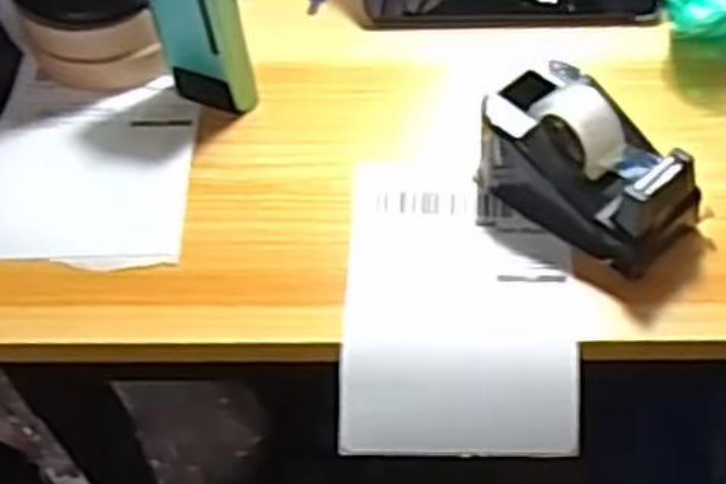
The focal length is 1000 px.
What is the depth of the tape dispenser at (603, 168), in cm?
44.9
